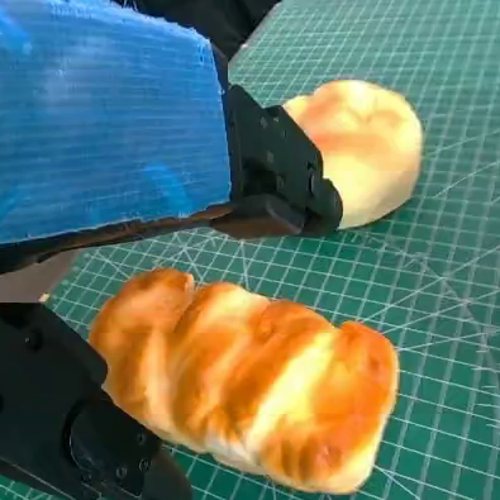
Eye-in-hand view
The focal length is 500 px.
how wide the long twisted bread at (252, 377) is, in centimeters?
about 5.7 cm
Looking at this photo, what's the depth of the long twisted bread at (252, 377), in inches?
about 6.0 in
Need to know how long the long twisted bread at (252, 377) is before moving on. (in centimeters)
about 10.5 cm
